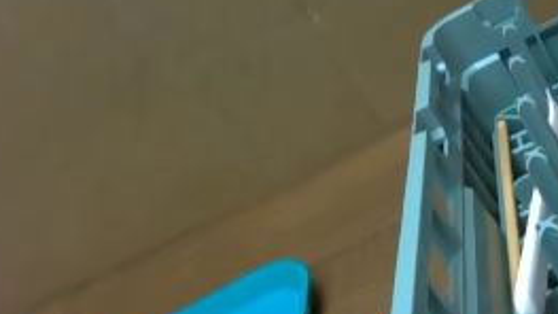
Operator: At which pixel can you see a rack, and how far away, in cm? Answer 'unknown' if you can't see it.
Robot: x=448, y=160, 36.4 centimetres
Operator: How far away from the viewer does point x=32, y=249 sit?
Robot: 79.3 centimetres
